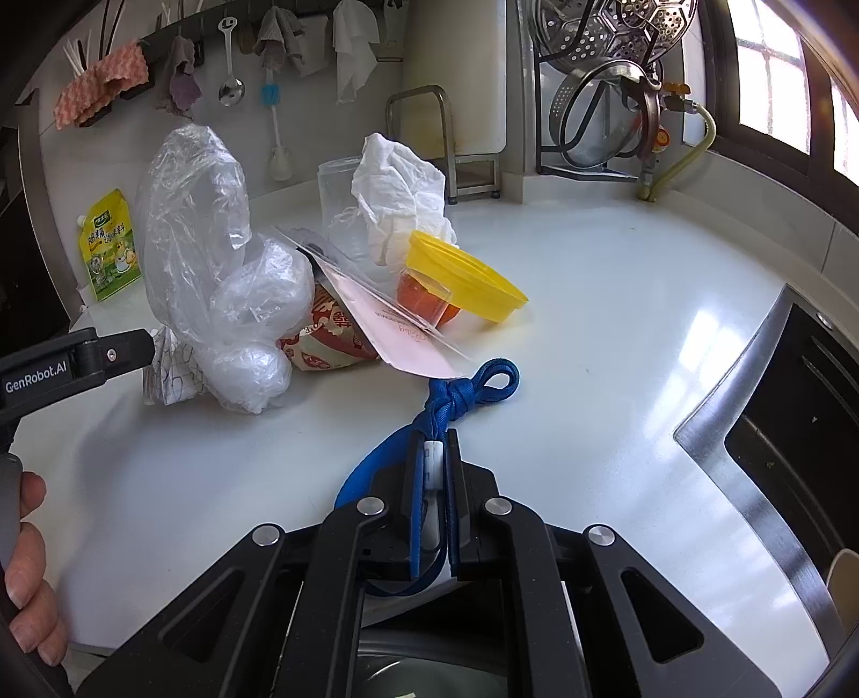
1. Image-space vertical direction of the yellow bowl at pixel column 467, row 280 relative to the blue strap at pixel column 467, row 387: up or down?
Up.
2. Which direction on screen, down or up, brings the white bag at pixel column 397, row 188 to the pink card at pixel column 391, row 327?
Down.
